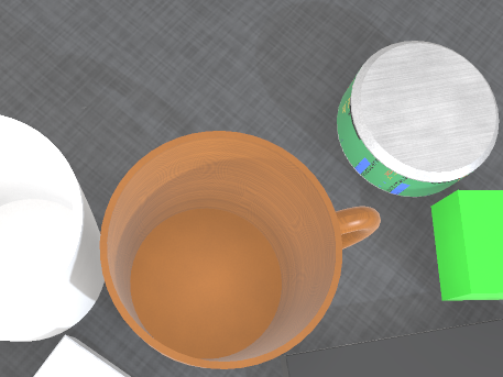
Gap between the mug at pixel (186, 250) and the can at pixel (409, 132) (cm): 4.4
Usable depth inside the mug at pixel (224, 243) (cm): 9.2
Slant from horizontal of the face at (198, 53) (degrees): 0
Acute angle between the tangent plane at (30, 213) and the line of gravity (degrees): 90
